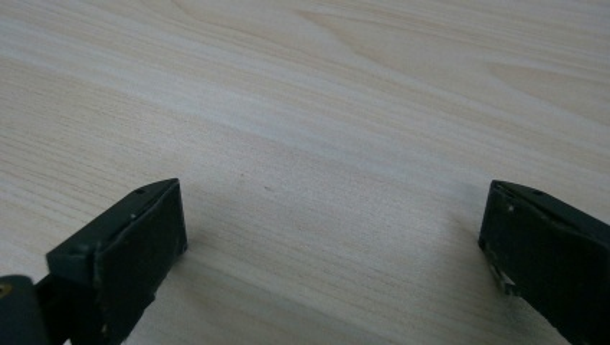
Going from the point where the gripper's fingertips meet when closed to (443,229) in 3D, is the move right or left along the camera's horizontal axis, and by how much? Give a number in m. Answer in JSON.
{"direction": "right", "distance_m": 0.036}

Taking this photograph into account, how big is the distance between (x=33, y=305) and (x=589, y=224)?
0.100m

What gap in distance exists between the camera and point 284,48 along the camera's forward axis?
0.136 meters

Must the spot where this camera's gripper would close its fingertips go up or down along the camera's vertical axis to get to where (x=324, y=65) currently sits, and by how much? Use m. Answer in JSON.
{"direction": "up", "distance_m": 0.052}

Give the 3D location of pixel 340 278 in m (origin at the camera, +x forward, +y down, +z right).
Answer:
(0.094, 0.032, 0.011)

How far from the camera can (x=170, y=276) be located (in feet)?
0.308

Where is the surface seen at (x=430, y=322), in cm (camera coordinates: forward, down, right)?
(8.9, 4.3, 3.6)

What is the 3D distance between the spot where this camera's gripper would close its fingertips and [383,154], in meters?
0.023

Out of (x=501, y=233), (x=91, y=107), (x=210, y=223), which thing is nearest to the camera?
(x=501, y=233)

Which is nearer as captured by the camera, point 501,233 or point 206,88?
point 501,233

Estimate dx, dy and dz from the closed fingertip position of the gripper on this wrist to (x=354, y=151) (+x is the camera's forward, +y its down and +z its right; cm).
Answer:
(0.1, -1.4, 0.9)

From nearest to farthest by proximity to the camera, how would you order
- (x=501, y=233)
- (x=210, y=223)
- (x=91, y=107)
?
(x=501, y=233) < (x=210, y=223) < (x=91, y=107)

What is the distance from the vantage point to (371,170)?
4.32 inches

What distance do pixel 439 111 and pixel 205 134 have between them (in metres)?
0.090

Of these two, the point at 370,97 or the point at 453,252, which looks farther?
the point at 370,97

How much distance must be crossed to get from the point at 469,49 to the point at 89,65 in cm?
16.4

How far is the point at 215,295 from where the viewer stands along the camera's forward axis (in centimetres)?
9.1

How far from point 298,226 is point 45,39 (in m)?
0.143

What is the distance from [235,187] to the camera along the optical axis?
10.7cm

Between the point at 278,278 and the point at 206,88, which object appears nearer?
the point at 278,278

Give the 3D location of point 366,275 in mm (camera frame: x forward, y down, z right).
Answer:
(94, 31, 19)

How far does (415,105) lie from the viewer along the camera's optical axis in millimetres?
122

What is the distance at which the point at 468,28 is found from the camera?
0.466 feet

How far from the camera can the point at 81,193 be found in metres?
0.106

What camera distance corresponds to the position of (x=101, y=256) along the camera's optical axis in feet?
0.177

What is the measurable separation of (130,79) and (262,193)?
7.7 centimetres

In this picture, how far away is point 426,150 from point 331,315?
66mm
